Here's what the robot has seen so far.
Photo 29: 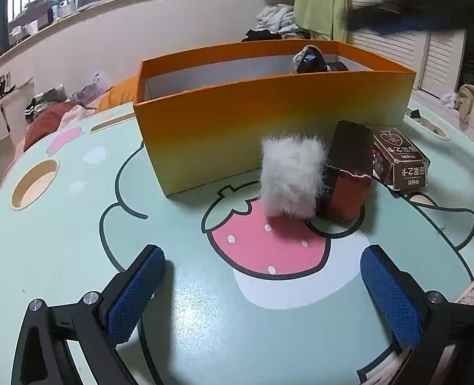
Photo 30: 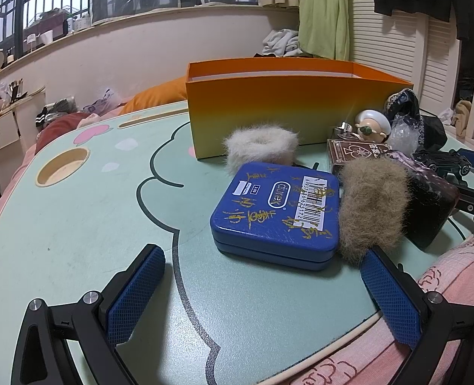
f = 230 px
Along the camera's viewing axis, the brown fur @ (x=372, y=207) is 9.8 centimeters out.
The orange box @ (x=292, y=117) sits 18.7 centimeters from the camera.
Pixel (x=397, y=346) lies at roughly 6.2 centimeters from the camera.
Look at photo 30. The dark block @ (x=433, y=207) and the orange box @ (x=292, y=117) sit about 13.4 centimeters from each other.
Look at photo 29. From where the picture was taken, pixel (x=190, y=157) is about 14.3 centimeters away.
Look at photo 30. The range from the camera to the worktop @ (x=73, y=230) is 14.0 centimeters.
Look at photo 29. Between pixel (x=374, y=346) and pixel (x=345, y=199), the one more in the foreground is pixel (x=374, y=346).
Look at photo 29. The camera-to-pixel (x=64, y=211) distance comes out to 15.3 centimeters.
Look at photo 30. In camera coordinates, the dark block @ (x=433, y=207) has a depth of 9.4 centimeters.
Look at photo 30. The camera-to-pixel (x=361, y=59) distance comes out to 97.5 centimeters.
